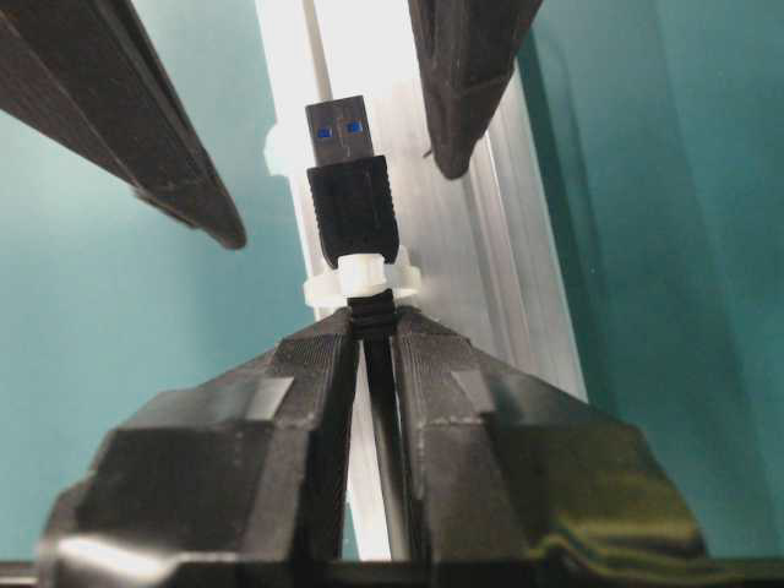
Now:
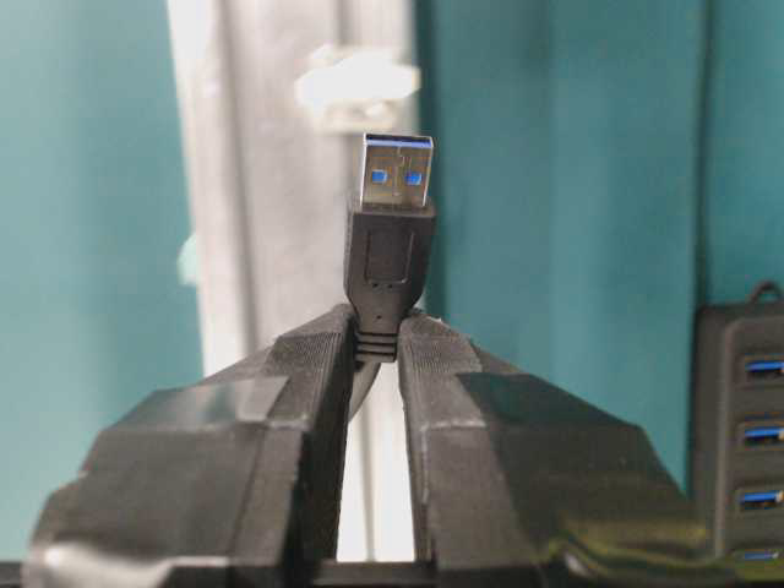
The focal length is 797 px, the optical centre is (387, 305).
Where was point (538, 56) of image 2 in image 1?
out of view
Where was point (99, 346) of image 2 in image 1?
[196, 262]
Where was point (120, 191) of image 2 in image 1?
[202, 98]
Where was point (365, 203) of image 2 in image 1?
moved
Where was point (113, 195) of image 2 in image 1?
[196, 103]
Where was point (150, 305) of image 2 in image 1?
[243, 209]
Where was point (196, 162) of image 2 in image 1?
[268, 22]
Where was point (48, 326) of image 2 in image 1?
[142, 250]
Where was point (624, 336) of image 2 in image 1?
[778, 152]
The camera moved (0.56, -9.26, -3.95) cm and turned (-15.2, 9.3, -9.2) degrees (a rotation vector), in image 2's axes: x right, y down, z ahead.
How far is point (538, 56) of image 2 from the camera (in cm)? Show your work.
Same point in image 1: out of view, so can't triangulate
Estimated depth ≈ 23.3 cm
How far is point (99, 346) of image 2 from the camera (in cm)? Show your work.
Same point in image 1: (196, 262)
Lens distortion: small
Corrected for the turn = (196, 262) rotated by (15.2, -9.3, 9.2) degrees = (65, -12)
Parallax in y = -12 − 346 = -358 px
Pixels from centre = -12 − 305 = -317 px
Depth = (focal length × move down − pixels from centre × move ahead) ÷ parallax = (797 × (-9.26) − (-317) × (-3.95)) ÷ (-358) = (-7380.22 − 1252.15) ÷ (-358) = -8632.37 ÷ (-358) = 24.1 cm
